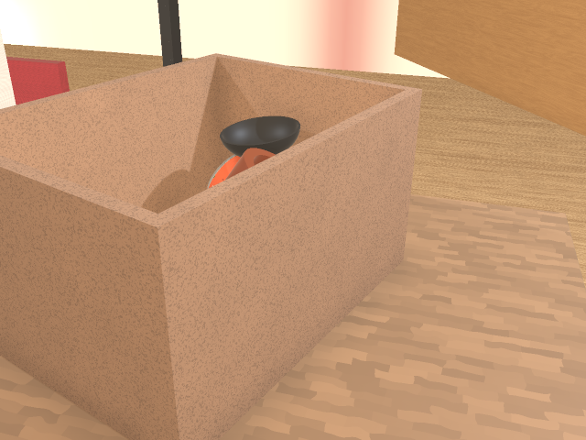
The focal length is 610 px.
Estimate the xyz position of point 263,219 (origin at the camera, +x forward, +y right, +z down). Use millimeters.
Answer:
(473, -23, 0)

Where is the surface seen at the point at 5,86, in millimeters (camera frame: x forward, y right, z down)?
(1067, -505, -234)

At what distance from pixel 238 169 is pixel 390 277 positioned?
244 millimetres

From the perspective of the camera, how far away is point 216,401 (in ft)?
1.605

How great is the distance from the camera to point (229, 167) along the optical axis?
0.723 m

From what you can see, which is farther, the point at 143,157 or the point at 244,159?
the point at 143,157

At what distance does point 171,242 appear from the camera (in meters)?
0.391

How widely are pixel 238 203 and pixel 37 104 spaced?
289 millimetres

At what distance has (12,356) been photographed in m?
0.584

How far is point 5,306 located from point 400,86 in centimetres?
46.1

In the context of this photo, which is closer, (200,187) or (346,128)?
(346,128)

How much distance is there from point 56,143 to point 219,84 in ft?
0.846

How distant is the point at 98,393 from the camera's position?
1.668 feet

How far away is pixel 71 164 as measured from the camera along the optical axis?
2.157ft

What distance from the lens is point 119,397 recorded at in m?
0.489

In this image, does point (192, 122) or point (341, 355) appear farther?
point (192, 122)

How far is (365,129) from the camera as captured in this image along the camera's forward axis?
580 millimetres
